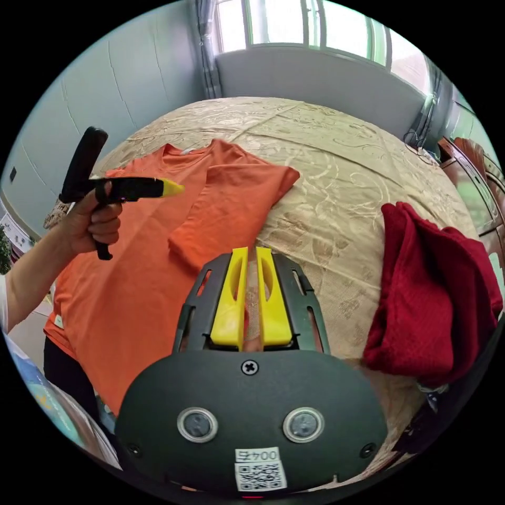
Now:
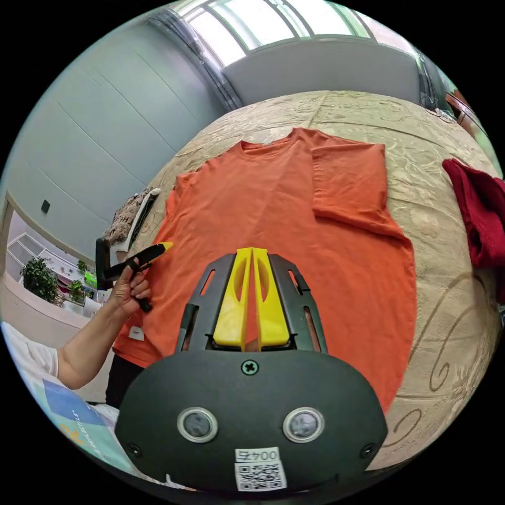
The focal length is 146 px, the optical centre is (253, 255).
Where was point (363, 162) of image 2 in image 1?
[258, 190]
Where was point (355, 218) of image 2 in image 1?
[199, 262]
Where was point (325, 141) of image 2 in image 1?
[237, 158]
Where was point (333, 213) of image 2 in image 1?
[181, 252]
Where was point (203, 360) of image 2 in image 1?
on the gripper
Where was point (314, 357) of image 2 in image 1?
on the gripper
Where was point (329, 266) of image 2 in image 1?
[161, 306]
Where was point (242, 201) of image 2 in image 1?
[130, 218]
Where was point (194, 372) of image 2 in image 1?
on the gripper
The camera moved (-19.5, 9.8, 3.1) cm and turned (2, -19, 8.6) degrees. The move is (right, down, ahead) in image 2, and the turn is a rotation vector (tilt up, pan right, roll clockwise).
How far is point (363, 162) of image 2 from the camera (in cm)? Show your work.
Match in image 1: (258, 190)
Lens distortion: too large to triangulate
Estimated depth: about 26.7 cm
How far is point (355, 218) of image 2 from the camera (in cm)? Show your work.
Match in image 1: (199, 262)
Lens distortion: too large to triangulate
Estimated depth: about 22.6 cm
